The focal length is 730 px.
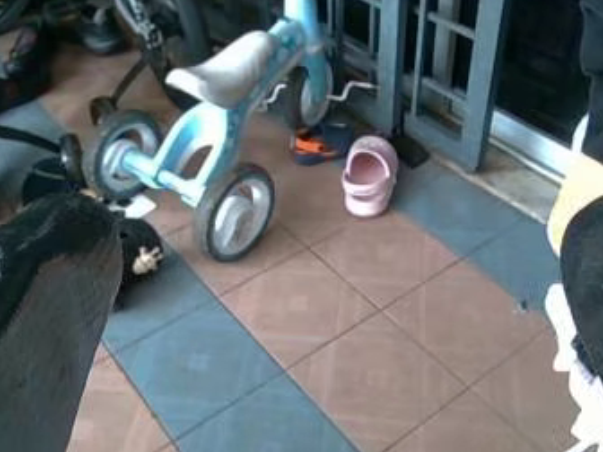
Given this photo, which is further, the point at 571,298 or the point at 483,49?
the point at 483,49

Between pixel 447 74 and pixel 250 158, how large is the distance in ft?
1.38

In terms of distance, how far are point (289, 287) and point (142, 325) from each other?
0.808 ft

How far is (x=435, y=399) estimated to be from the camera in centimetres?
106.9

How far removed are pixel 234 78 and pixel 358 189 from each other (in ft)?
0.96

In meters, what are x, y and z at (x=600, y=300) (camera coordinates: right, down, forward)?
(0.038, 0.009, 0.093)

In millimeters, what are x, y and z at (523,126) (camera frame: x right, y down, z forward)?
(426, -191, 1404)

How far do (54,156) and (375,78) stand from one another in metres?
0.67

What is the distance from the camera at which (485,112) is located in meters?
1.32

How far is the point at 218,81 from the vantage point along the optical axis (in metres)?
1.23

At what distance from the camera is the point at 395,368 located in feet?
3.64

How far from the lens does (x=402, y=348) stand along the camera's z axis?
113.3 cm

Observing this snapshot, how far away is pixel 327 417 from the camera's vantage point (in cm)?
105.5

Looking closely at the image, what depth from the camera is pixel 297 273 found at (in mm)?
1253

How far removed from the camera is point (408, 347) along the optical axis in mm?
1135

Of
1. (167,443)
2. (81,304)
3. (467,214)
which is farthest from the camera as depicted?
(467,214)

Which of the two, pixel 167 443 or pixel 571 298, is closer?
pixel 571 298

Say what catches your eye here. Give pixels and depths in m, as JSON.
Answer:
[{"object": "tiled floor", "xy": [313, 375], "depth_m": 1.105}, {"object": "small pink shoe", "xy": [367, 173], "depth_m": 1.382}]
